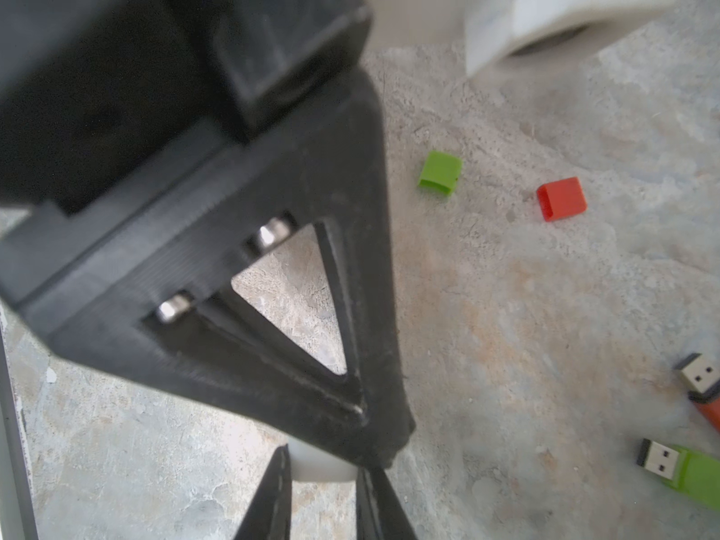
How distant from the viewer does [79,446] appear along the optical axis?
0.144 metres

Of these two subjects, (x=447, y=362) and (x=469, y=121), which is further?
(x=469, y=121)

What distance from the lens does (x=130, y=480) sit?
0.142 m

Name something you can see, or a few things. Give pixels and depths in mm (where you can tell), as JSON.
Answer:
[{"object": "white drive", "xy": [322, 462], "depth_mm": 85}, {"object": "green drive", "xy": [717, 482]}, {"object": "red cap", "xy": [561, 198], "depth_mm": 167}, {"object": "green cap", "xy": [441, 170], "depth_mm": 168}]

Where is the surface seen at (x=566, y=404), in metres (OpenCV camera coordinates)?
(0.098, 0.061, 0.156)

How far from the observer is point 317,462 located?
8.4 centimetres

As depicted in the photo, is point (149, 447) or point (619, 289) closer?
point (149, 447)

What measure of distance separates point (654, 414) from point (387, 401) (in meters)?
0.154

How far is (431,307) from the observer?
0.163m

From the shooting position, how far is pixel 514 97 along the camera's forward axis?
0.608ft

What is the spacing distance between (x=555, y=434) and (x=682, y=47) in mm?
202

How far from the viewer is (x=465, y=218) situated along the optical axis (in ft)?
0.565

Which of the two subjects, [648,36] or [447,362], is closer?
[447,362]

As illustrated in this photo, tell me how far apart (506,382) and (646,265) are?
0.089 meters

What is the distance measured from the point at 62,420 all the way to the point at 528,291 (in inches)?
10.20

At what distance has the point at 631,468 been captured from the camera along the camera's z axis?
0.499ft

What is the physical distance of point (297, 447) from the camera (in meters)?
0.084

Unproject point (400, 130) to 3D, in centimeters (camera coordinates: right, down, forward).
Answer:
(2.2, -7.3, 18.1)
